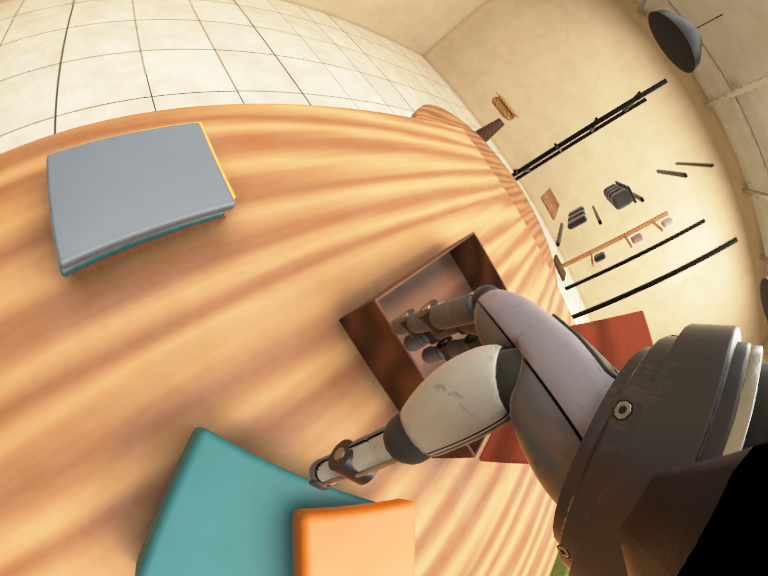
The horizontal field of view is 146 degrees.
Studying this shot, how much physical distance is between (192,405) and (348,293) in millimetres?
161

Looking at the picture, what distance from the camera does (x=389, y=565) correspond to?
12.6 cm

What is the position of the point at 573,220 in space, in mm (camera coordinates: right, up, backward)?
(2125, 757, -2858)

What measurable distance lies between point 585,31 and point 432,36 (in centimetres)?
275.1

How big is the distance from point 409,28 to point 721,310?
7.43 m

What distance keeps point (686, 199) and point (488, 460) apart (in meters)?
5.77

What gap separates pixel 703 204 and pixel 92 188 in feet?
20.16

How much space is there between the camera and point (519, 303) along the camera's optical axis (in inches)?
3.66

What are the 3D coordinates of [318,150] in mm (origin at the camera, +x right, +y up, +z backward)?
(-75, 158, -316)

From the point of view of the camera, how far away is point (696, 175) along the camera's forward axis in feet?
8.83

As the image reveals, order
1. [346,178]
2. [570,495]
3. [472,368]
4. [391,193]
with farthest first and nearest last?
[391,193] > [346,178] > [472,368] > [570,495]

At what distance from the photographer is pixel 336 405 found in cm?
21.6

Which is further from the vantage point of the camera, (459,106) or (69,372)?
(459,106)

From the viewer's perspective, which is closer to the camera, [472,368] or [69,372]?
[472,368]

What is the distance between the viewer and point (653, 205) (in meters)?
3.39

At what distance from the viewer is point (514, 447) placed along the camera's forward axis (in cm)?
20.8

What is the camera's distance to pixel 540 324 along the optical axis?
7.8 cm

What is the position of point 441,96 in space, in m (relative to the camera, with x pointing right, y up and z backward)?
(0.863, 2.875, -3.836)

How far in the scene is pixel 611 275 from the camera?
4263 mm

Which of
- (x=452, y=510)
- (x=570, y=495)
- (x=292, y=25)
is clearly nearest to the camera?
(x=570, y=495)

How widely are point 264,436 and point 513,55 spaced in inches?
231.78

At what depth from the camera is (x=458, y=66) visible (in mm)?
4361

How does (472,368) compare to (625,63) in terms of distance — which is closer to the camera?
(472,368)
